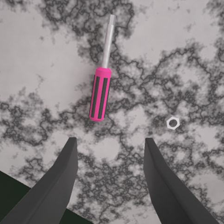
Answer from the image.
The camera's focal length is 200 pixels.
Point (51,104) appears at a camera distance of 0.254 meters.
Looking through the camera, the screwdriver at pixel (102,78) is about 0.228 meters away.
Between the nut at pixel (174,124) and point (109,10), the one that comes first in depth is point (109,10).
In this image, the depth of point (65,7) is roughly 0.222 meters.
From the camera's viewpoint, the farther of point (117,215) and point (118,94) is point (117,215).
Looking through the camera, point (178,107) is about 0.262 meters away.
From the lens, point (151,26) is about 0.232 meters away.
